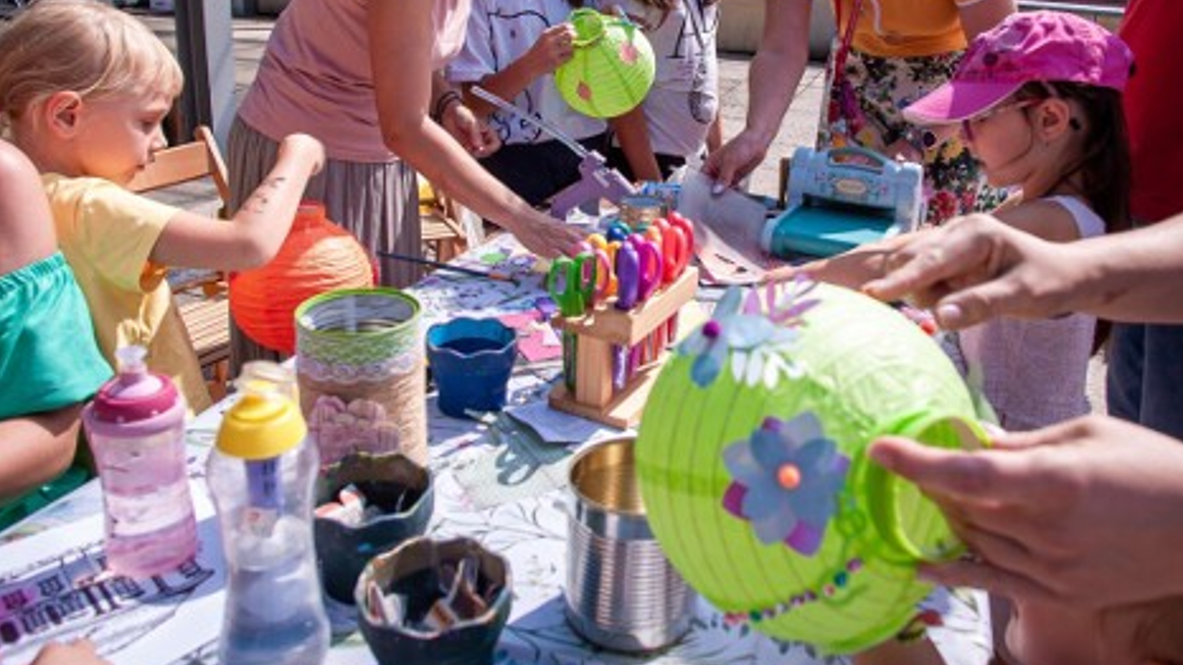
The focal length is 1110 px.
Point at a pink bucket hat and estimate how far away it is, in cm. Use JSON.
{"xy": [1026, 64], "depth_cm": 122.3}
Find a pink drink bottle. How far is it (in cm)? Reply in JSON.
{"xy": [143, 468], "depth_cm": 78.5}
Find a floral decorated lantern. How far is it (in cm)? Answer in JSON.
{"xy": [800, 463], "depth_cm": 58.4}
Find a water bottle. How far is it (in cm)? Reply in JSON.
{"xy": [267, 544], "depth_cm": 71.9}
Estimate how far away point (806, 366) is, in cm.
60.5
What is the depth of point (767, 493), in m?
0.59
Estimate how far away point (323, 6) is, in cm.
150.8
